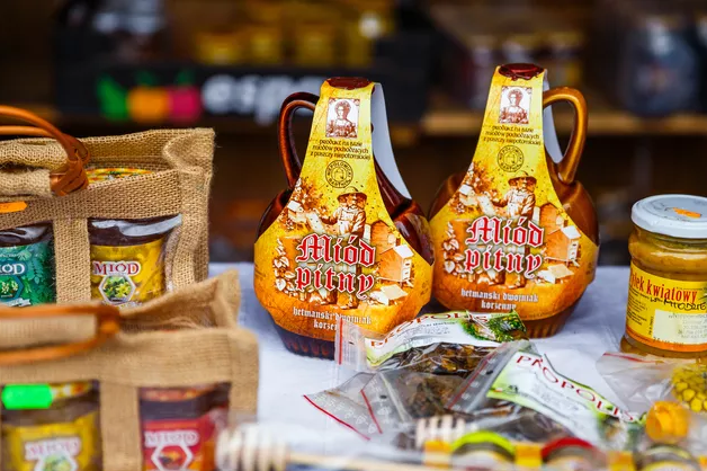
### What's the range from the camera to the blurred jar in background seen at [658, 65] in cm? Digits only.
187.4

### Let me know whether the blurred jar in background seen at [658, 65] exceeds 5.6 centimetres in width.
Yes

### Let me know whether the brown glazed ceramic jug seen at [338, 229] exceeds 30 centimetres in width.
No

### how long the brown glazed ceramic jug seen at [338, 229] in real life
(Unit: cm) Digits only.
19.4

### I want to know how far the brown glazed ceramic jug seen at [338, 229] is from the jar with yellow label seen at [679, 276]. (Unit: cm) Digits only.
23.8

